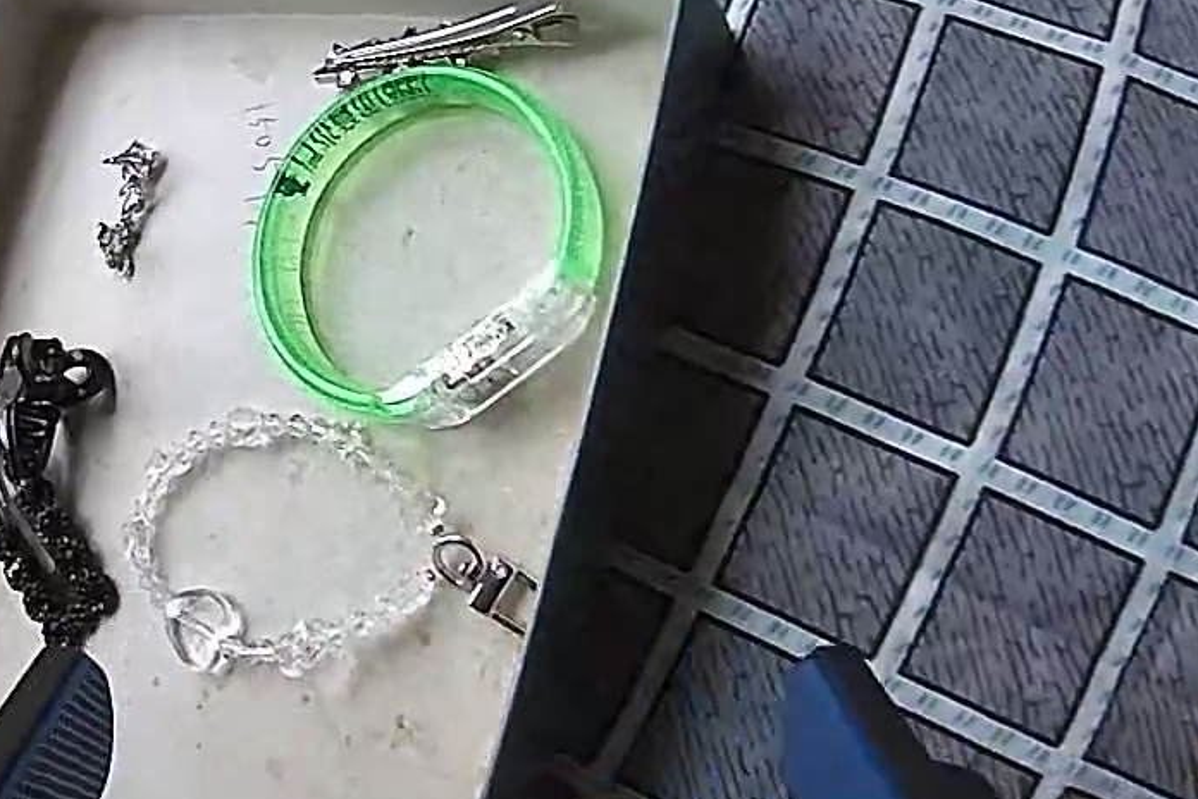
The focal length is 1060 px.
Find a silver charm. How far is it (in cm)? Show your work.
Position in the image: (135, 209)
Endpoints: (105, 260), (140, 143)
Span in the image = √((140 − 105)² + (260 − 143)²) = 122 px
Actual span ≈ 3.2 cm
Distance from the camera = focal length × actual span ÷ span in the image = 1060 × 3.2 ÷ 122 = 27.8 cm
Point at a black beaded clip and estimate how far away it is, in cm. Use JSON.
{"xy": [23, 503], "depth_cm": 26.2}
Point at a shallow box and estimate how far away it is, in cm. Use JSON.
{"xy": [599, 407], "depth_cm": 17.8}
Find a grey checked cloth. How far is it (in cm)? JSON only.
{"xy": [1159, 247], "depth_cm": 16.5}
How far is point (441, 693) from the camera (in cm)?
21.2
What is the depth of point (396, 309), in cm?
22.9
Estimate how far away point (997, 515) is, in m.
0.172
